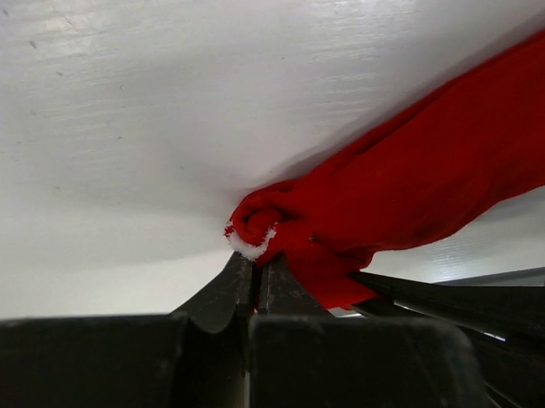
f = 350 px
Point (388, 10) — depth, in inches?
about 3.8 inches
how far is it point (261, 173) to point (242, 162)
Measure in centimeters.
about 1.0 centimeters
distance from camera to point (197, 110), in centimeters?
about 11.5 centimeters
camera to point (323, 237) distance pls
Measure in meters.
about 0.147 meters
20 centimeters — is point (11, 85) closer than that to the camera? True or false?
true
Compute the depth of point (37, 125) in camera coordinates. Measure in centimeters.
about 11.3 centimeters
